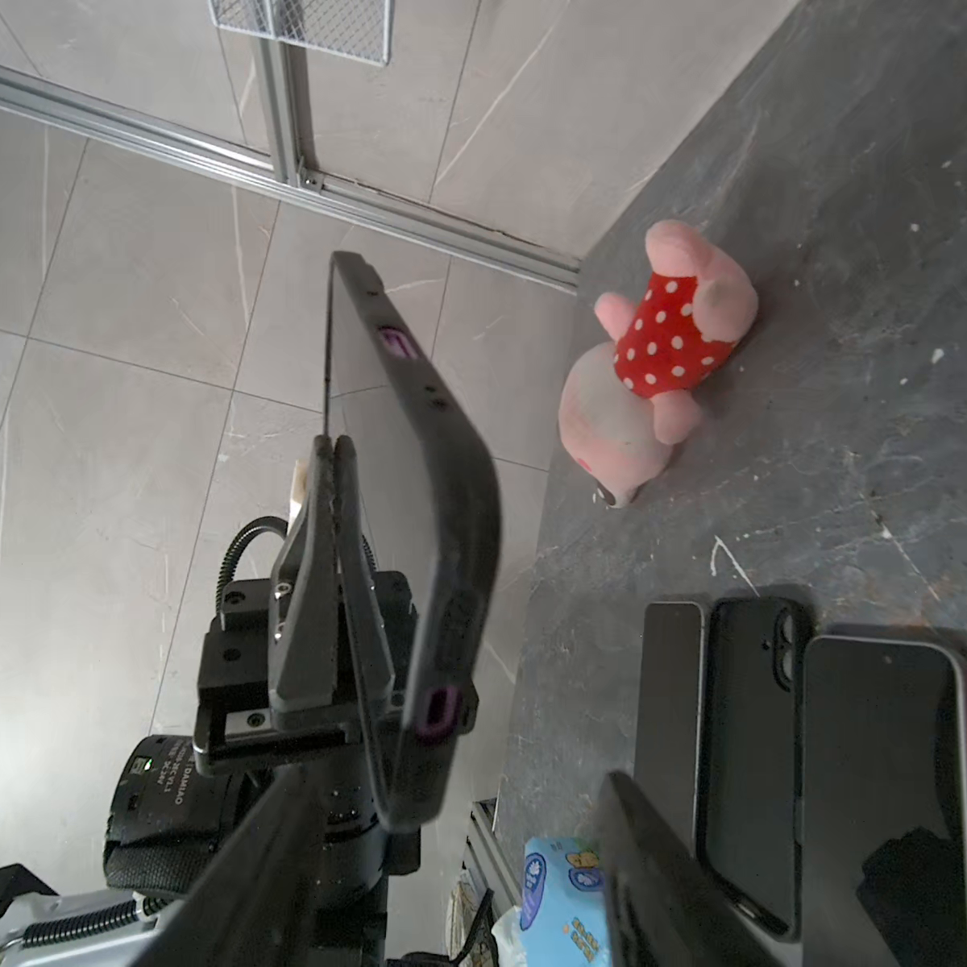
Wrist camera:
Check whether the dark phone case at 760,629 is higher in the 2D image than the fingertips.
Yes.
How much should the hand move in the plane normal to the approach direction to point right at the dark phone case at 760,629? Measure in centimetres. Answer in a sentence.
It's 16.8 cm right and 11.9 cm down in the gripper's frame.
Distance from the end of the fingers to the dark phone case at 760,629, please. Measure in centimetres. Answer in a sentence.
Measured from the fingertips, the dark phone case at 760,629 is 27.3 cm away.
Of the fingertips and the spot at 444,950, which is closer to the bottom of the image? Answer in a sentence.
The spot at 444,950 is closer to the bottom edge than the fingertips.
